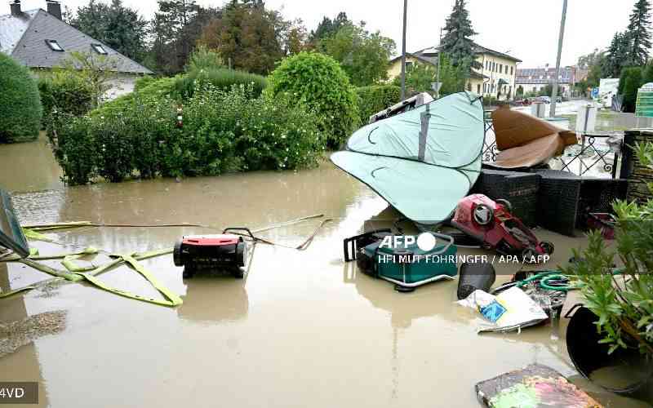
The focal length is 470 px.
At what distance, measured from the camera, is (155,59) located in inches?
1786

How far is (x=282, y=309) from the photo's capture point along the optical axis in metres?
3.64

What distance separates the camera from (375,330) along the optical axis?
10.9 ft

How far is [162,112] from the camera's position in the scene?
28.6ft

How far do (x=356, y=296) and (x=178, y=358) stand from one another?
4.97ft

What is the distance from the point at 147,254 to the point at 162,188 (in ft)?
11.4

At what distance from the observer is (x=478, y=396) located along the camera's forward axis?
2557 millimetres

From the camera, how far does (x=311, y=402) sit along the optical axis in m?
2.54

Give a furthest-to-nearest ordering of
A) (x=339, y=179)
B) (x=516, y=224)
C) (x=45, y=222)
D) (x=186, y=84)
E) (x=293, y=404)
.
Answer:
(x=186, y=84)
(x=339, y=179)
(x=45, y=222)
(x=516, y=224)
(x=293, y=404)

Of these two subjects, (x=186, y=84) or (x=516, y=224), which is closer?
(x=516, y=224)

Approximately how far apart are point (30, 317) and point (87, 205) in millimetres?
3778

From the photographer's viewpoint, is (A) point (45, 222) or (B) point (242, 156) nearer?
(A) point (45, 222)

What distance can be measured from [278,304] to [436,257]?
1.41m

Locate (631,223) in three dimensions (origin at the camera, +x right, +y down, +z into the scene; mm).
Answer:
(1521, 96, 2338)

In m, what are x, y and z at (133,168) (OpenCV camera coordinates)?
(-3.53, -0.65, 8.55)

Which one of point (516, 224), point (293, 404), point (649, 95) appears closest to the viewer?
point (293, 404)

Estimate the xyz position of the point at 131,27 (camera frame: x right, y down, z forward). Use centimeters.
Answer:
(-1951, -1764, 4675)

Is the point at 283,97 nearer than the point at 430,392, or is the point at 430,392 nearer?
the point at 430,392

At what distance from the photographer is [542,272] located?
381 centimetres

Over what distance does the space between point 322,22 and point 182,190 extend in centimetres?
5894

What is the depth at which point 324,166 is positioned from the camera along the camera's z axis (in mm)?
10703

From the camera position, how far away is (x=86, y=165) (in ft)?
26.8

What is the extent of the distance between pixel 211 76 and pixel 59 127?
8.14 meters
